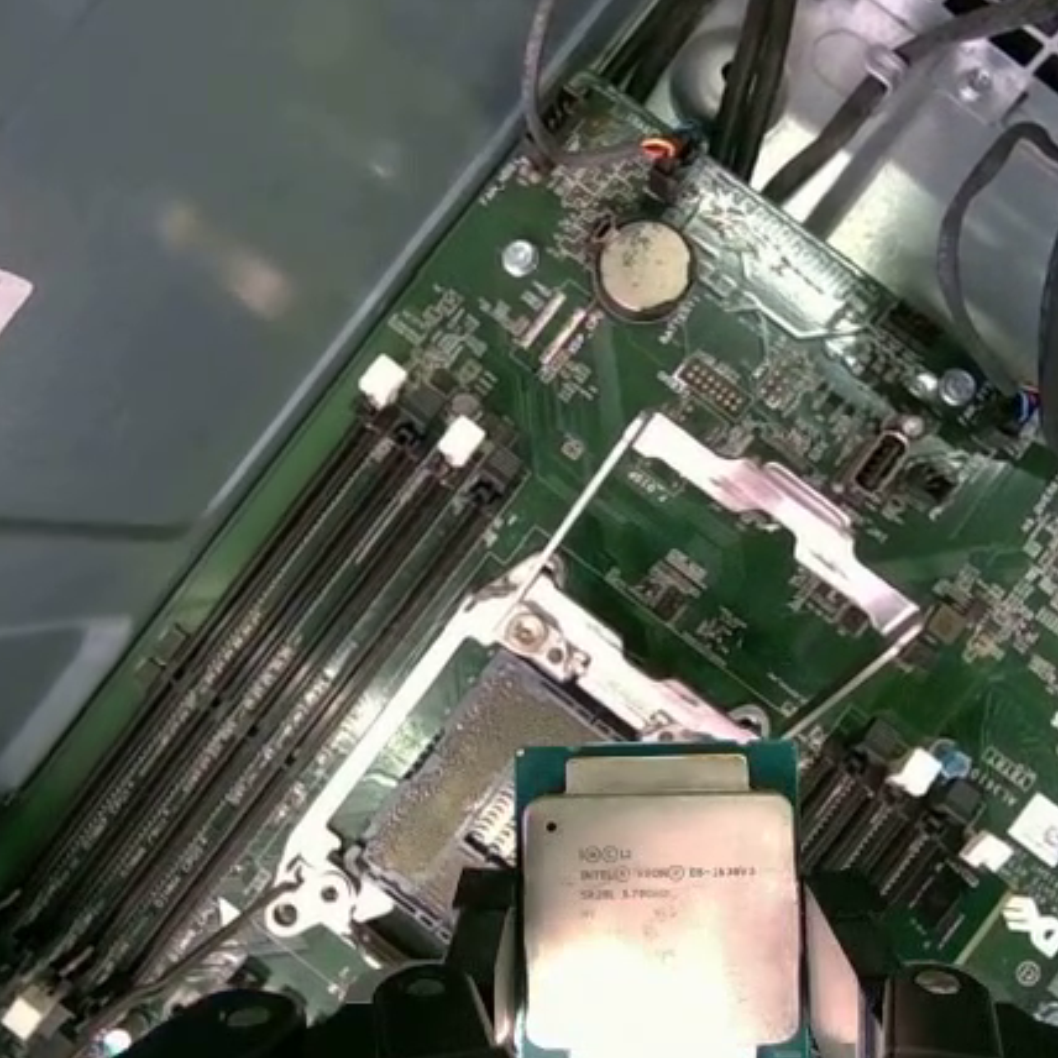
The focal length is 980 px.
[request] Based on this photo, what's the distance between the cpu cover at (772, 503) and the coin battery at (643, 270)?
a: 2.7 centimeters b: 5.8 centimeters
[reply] b
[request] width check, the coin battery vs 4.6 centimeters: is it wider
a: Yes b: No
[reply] b
